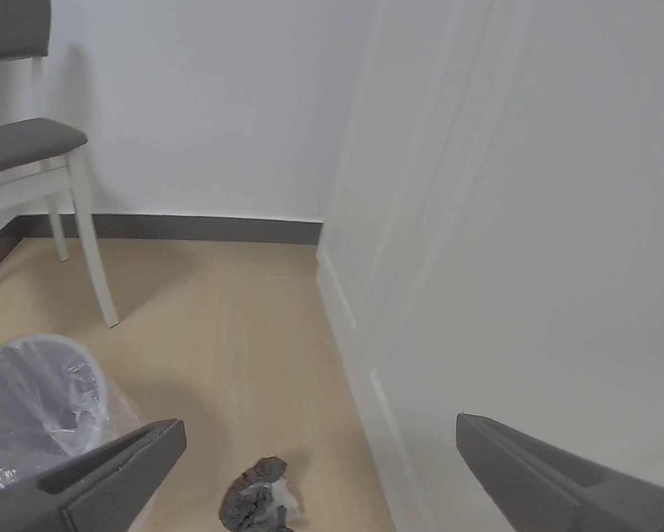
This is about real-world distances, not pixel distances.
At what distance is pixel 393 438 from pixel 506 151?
1.330ft

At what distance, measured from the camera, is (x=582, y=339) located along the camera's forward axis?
0.174 meters

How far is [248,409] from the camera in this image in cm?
52.4

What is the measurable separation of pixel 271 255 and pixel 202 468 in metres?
0.691

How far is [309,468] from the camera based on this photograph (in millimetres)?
457

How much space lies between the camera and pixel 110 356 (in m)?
0.522

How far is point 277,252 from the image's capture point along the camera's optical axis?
1003 mm

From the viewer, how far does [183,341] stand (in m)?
0.615

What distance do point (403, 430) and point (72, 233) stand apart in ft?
3.724

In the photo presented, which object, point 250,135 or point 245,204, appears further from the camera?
point 245,204

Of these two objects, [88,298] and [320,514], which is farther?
[88,298]

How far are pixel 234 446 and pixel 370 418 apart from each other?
0.832 ft

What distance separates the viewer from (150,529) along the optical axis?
29.7 cm

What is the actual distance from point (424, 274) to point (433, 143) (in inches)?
6.72

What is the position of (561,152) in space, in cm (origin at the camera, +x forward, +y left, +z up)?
(19.5, -18.6, 9.3)

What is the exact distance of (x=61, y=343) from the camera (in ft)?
0.920

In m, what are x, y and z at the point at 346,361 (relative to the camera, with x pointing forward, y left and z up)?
(0.637, -0.034, -0.213)

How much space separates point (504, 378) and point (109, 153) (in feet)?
3.432

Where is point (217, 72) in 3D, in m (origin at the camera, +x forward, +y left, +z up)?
(0.683, 0.306, 0.530)

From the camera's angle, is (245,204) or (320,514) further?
(245,204)

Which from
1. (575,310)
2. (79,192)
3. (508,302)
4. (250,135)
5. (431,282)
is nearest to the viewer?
(575,310)

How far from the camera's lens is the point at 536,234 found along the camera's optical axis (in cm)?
22.0

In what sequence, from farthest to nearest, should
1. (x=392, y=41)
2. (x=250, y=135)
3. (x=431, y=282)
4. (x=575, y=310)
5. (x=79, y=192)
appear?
(x=250, y=135) → (x=392, y=41) → (x=79, y=192) → (x=431, y=282) → (x=575, y=310)
